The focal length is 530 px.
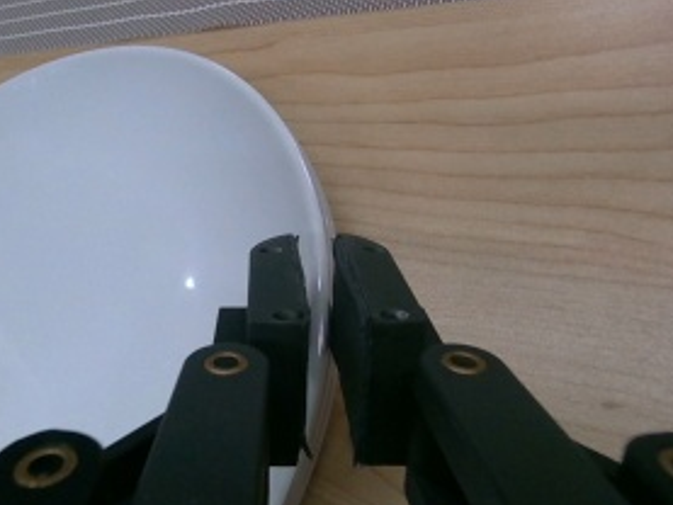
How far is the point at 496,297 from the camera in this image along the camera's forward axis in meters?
0.132

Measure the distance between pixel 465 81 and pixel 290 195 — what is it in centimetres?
7.2

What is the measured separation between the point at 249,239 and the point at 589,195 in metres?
0.086

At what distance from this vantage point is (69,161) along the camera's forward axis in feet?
0.600

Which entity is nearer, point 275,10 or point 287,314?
point 287,314

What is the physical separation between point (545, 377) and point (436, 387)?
0.216 ft

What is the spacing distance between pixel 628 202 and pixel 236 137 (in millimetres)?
102

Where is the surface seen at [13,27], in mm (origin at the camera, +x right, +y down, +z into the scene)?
(-173, -121, 261)

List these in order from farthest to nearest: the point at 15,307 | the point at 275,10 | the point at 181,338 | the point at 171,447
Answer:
1. the point at 275,10
2. the point at 15,307
3. the point at 181,338
4. the point at 171,447

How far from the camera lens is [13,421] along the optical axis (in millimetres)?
156

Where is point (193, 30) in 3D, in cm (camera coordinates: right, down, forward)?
(-6.0, -9.2, 21.2)

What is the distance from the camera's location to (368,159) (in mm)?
160

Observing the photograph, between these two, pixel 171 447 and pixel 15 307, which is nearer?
pixel 171 447

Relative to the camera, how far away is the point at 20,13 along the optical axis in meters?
0.265

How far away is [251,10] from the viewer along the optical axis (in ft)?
0.676

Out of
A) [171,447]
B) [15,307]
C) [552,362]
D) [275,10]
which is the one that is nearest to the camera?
[171,447]

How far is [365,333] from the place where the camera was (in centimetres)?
7.4

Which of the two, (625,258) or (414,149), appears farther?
(414,149)

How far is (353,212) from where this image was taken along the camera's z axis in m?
0.154

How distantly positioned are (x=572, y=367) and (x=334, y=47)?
12.6cm

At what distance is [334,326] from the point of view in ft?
0.297

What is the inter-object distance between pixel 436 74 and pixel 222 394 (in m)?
0.134

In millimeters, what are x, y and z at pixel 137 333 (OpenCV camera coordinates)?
(-62, 25, 157)
